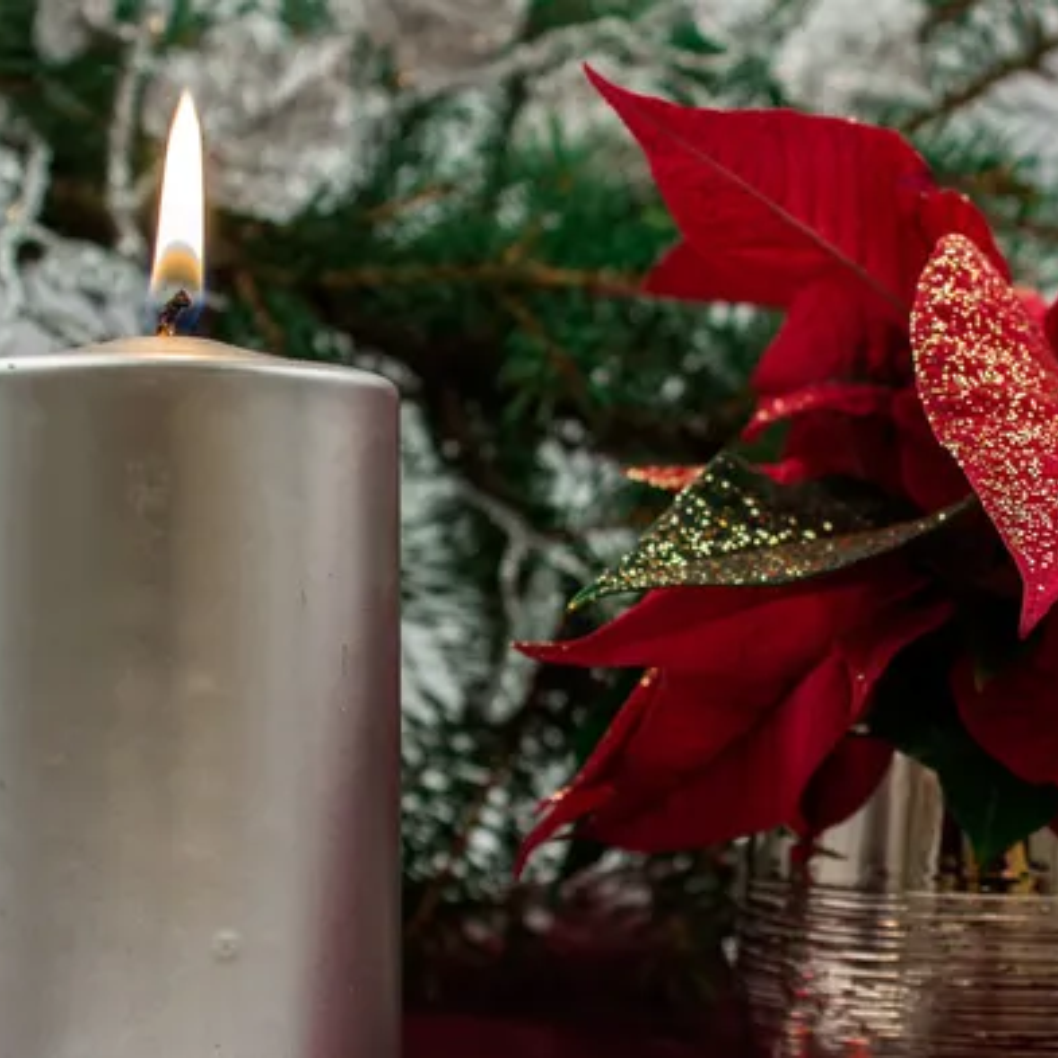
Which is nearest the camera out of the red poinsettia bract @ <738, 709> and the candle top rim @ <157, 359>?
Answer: candle top rim
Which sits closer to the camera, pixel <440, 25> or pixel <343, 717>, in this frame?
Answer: pixel <343, 717>
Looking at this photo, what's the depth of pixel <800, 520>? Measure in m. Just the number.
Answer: 0.410
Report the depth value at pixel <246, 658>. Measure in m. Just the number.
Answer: 0.367
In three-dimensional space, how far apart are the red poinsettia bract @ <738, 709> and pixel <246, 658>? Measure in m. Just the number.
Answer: 0.099
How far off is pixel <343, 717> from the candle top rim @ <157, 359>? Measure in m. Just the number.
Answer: 0.058
